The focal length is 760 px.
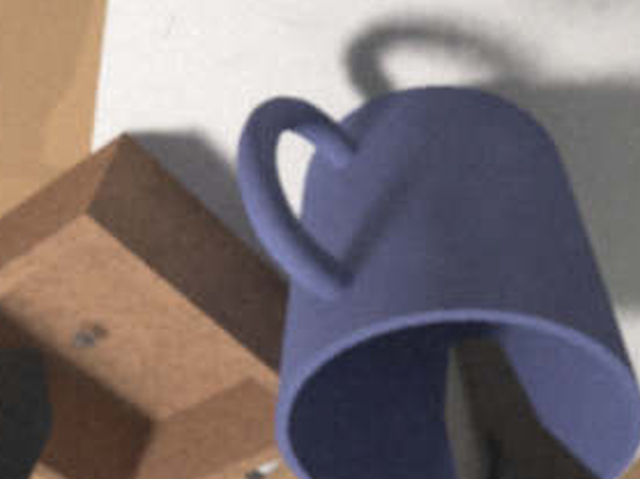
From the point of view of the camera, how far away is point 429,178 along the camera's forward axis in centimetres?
19.9

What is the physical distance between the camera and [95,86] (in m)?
0.241

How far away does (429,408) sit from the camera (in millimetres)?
250

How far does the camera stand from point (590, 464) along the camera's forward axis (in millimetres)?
208

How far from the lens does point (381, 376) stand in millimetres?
255

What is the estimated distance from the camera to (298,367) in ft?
0.592

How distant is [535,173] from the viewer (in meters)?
0.209

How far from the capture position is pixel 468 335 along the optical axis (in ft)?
0.883
